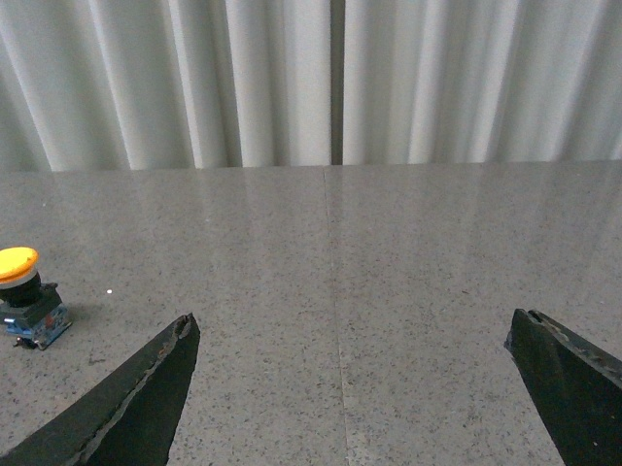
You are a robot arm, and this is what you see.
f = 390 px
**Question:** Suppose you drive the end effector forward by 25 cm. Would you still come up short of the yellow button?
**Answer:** No.

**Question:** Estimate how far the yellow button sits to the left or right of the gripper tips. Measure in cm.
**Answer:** Best guess: 22.8 cm to the left.

